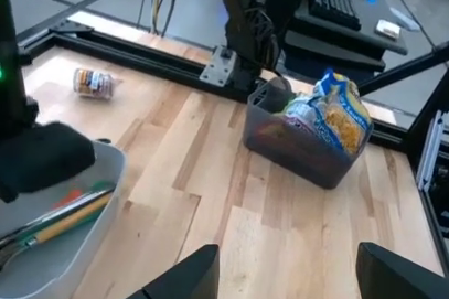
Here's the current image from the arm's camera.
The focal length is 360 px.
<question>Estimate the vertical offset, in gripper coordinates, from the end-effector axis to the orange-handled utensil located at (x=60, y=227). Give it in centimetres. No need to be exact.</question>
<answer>down 10 centimetres</answer>
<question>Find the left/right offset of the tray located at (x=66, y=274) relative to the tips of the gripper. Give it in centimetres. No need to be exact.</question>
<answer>left 18 centimetres</answer>
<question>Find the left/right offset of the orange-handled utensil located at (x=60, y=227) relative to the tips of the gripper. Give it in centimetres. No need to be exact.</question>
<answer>left 22 centimetres</answer>
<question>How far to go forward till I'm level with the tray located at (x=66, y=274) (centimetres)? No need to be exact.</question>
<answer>17 centimetres</answer>
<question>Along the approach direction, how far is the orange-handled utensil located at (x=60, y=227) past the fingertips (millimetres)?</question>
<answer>239 millimetres</answer>
